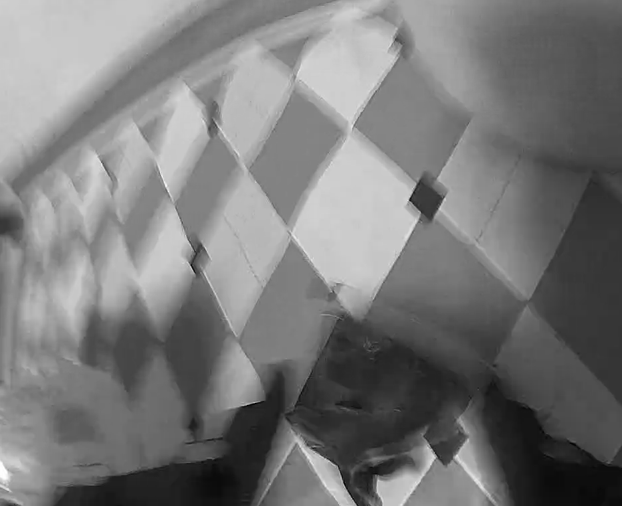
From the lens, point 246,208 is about 7 in away.
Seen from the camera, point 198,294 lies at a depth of 7 in.
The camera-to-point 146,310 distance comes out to 8 in.
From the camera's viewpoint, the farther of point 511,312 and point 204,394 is point 204,394.
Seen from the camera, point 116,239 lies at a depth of 9 in.
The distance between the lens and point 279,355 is 6 in.
